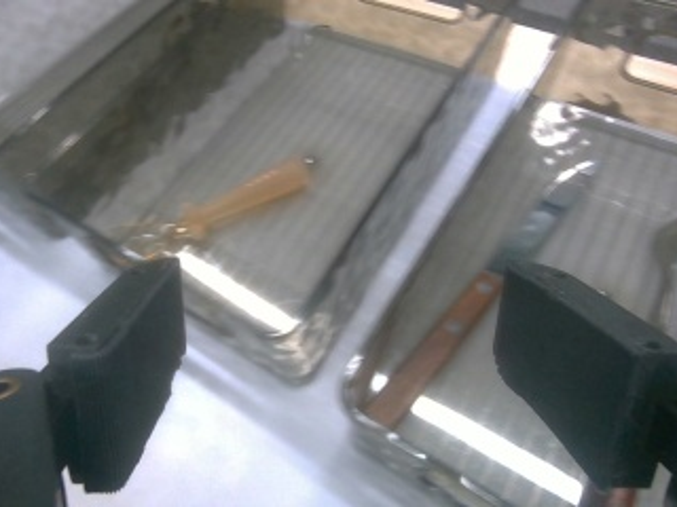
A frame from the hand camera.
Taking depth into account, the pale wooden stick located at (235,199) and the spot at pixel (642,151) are 24.8 centimeters apart.
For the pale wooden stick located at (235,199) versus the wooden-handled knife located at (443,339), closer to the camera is the wooden-handled knife.
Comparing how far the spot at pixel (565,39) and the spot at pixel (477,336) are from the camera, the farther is the spot at pixel (565,39).
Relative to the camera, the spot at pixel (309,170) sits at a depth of 29.6 centimeters.
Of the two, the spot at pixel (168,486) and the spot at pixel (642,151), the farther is the spot at pixel (642,151).
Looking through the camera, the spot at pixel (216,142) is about 31.2 centimeters away.
